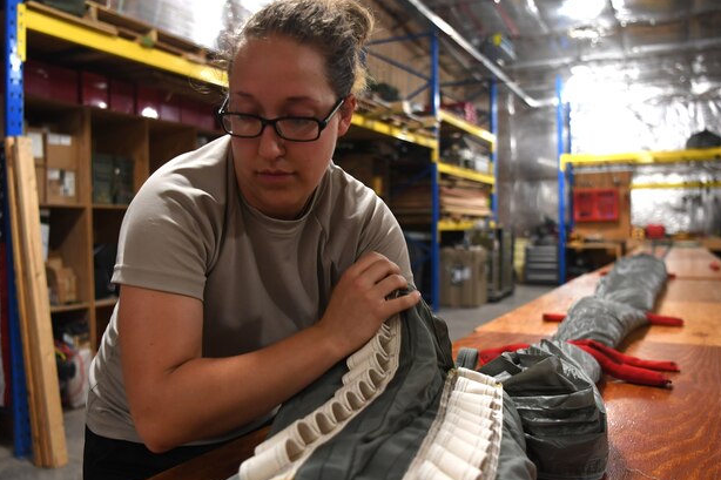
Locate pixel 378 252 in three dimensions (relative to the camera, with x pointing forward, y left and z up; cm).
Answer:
(113, -4, -3)

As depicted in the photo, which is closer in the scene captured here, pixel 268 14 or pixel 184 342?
pixel 184 342

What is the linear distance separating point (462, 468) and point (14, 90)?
2.73 m

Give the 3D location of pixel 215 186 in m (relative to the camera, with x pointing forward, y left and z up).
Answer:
(1.01, 0.26, 0.10)

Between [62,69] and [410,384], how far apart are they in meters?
3.28

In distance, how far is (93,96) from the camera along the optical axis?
3.47 m

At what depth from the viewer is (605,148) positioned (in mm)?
11022

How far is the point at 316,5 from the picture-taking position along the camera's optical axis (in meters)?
1.04

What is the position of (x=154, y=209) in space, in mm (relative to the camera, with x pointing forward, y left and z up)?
(911, 333, 49)

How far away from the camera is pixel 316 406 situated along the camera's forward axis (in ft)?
2.54

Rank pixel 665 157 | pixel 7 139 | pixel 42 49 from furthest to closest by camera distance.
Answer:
pixel 665 157
pixel 42 49
pixel 7 139

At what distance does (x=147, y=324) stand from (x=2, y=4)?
8.88 ft

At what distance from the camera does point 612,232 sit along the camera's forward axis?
29.5ft

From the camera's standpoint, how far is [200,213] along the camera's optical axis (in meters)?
0.96

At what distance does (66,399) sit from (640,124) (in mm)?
10668

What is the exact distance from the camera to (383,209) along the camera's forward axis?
1218 millimetres

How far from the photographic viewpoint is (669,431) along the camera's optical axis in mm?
1048

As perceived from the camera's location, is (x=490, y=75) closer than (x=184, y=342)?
No

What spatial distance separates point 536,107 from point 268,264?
1125 centimetres

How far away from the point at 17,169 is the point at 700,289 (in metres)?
3.51

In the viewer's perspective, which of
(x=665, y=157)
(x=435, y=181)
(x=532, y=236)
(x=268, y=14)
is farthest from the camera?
(x=532, y=236)

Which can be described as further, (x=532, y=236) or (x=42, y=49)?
(x=532, y=236)

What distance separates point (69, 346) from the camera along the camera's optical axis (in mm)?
3429
